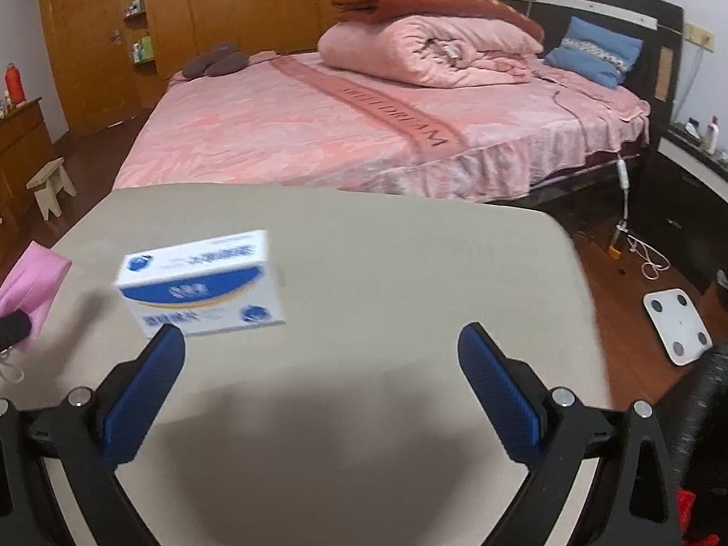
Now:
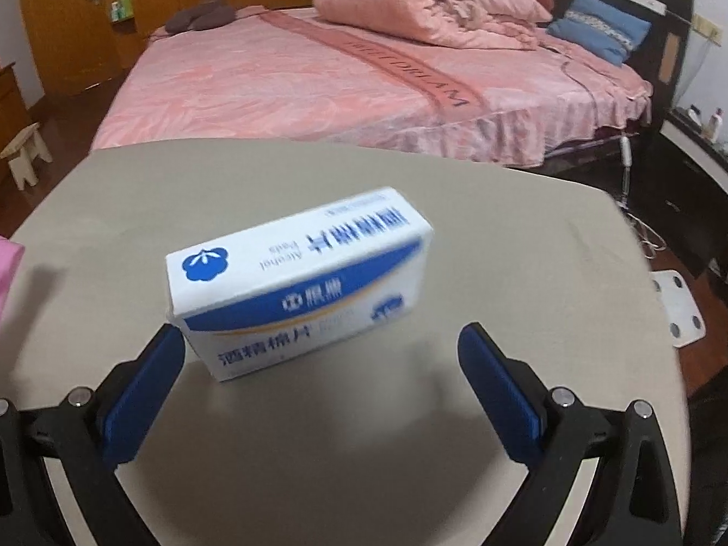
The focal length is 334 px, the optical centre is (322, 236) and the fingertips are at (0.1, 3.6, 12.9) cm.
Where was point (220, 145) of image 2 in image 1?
[220, 188]
